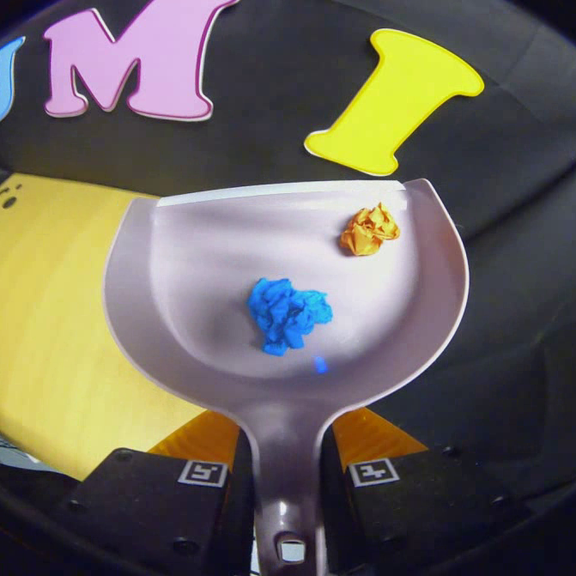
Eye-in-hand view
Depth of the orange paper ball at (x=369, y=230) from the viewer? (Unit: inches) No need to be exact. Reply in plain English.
The distance between the lens and the orange paper ball at (x=369, y=230) is 6in.
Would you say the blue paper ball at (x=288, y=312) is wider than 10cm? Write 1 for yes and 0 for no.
0
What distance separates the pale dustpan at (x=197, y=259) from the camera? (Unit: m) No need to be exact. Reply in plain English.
In camera coordinates, the pale dustpan at (x=197, y=259) has a depth of 0.16m.
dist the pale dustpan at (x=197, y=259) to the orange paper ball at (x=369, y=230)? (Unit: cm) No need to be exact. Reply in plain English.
The 3D distance between the pale dustpan at (x=197, y=259) and the orange paper ball at (x=369, y=230) comes to 11cm.
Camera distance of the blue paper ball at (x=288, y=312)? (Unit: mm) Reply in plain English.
In camera coordinates, the blue paper ball at (x=288, y=312) has a depth of 147mm.
